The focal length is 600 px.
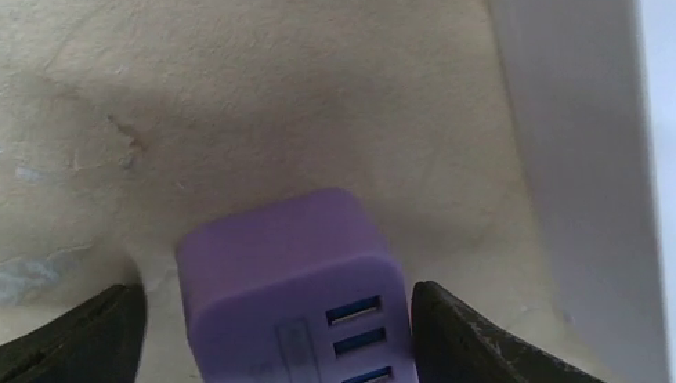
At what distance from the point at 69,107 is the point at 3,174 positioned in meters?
0.022

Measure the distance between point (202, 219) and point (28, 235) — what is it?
0.040m

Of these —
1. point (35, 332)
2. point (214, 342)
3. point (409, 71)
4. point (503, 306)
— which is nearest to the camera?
point (35, 332)

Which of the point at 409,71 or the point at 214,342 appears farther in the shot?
the point at 409,71

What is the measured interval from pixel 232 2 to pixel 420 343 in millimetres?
86

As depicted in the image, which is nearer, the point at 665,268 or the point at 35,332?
the point at 35,332

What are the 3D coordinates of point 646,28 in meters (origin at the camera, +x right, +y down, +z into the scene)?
(0.050, -0.026, 0.099)

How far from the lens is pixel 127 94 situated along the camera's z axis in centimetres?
12.7

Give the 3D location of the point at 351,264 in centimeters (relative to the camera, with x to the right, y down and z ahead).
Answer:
(0.3, 1.5, 12.5)

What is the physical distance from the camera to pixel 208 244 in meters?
0.138

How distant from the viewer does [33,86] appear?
0.396 feet

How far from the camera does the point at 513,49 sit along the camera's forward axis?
0.459 feet

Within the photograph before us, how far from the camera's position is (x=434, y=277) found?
0.571ft

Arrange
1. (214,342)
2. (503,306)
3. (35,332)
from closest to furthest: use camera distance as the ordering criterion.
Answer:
(35,332), (214,342), (503,306)

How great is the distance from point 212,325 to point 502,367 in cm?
5.9

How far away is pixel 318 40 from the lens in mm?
134

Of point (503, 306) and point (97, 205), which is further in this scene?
point (503, 306)

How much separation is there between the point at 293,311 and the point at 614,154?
72mm

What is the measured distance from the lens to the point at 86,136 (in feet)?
0.420

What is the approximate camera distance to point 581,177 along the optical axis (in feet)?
0.453

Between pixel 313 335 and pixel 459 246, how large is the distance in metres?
0.061

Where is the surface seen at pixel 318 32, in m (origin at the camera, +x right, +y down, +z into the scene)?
(-0.005, -0.036, 0.133)

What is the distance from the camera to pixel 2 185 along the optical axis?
127mm
